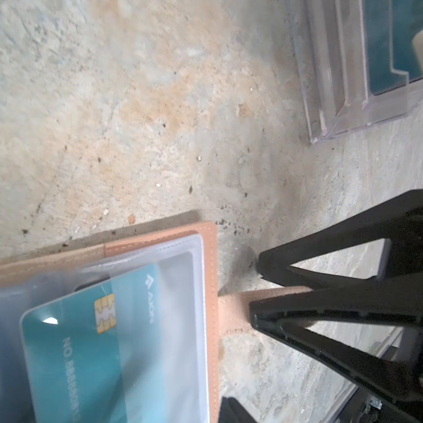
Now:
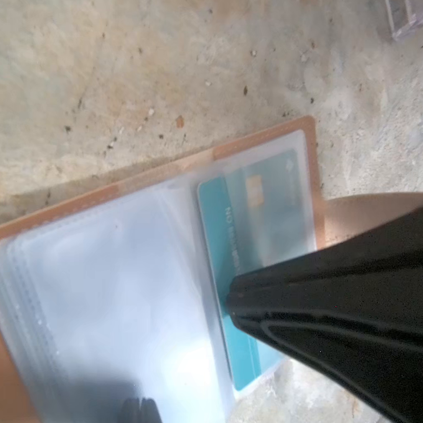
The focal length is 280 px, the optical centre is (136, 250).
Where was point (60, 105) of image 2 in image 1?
[18, 211]
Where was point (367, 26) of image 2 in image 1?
[291, 134]
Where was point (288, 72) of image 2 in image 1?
[227, 173]
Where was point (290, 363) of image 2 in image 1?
hidden
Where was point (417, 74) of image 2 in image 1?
[328, 170]
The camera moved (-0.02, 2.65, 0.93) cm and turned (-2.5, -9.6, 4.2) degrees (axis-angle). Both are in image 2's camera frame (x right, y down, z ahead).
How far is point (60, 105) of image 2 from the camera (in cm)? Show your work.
Same point in image 1: (18, 211)
Lens distortion: small, but non-square pixels can throw off triangulation
Depth ≈ 8.1 cm
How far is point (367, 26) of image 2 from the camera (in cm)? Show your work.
Same point in image 1: (291, 134)
Lens distortion: small, but non-square pixels can throw off triangulation
Depth ≈ 15.0 cm
